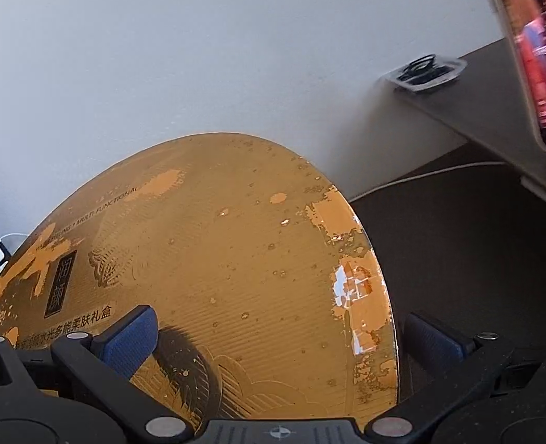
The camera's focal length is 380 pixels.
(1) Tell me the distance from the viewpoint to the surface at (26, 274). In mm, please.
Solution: Roughly 230 millimetres
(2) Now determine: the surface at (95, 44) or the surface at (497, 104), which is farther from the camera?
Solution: The surface at (95, 44)
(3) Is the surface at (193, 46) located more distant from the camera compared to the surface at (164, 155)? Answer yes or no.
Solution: Yes
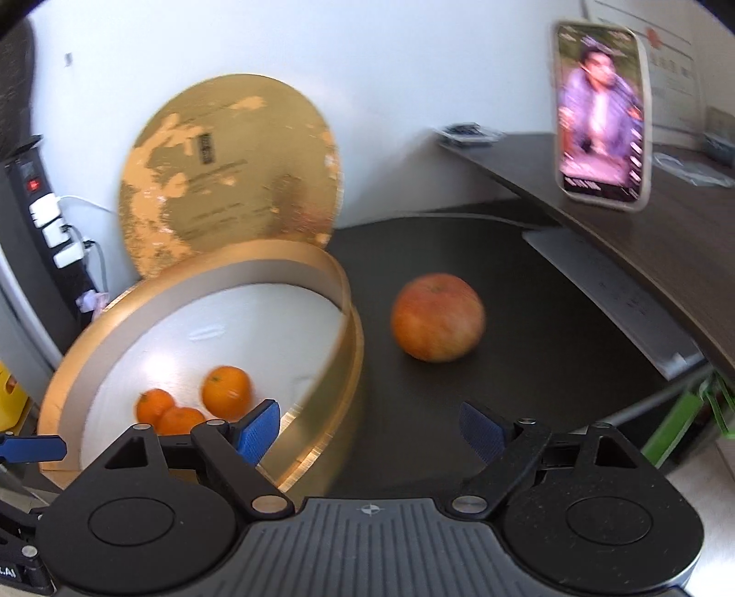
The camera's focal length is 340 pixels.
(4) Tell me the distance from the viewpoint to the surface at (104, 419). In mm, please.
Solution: Roughly 295 millimetres
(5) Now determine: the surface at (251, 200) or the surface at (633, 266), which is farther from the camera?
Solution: The surface at (251, 200)
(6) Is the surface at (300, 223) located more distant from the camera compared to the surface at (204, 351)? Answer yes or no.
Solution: Yes
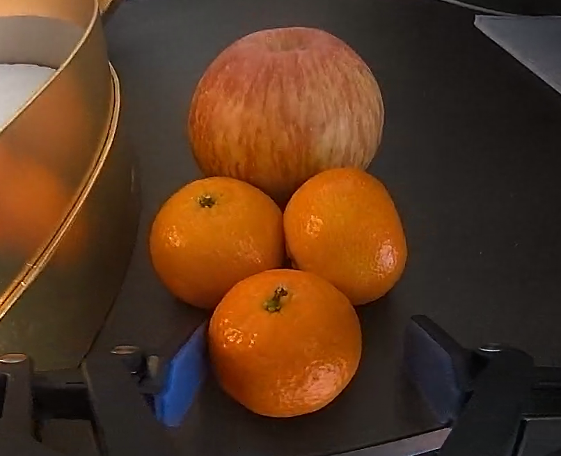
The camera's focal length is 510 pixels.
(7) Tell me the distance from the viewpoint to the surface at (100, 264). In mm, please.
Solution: Roughly 178 millimetres
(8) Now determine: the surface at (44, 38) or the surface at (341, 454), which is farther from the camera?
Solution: The surface at (44, 38)
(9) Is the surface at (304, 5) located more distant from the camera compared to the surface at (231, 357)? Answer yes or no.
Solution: Yes
